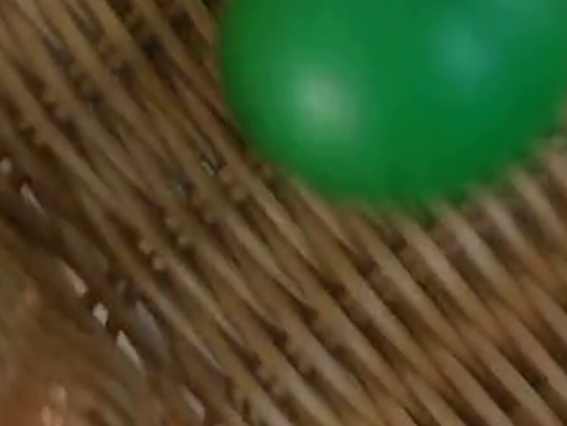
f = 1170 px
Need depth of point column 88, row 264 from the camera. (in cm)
17.9 centimetres.
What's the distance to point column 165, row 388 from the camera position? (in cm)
18.2 centimetres.
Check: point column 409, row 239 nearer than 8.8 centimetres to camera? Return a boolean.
False
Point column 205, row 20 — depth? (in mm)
174 millimetres.
